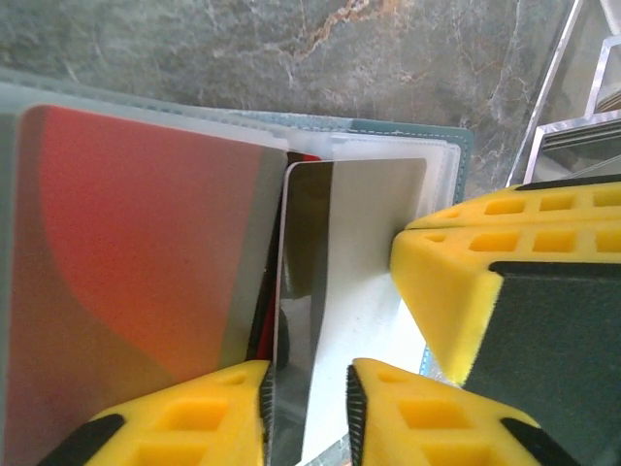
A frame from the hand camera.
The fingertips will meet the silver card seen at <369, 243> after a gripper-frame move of 1.6 cm right, 2.4 cm up and 2.5 cm forward.
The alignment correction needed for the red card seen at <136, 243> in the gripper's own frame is 2.8 cm left and 4.4 cm up.
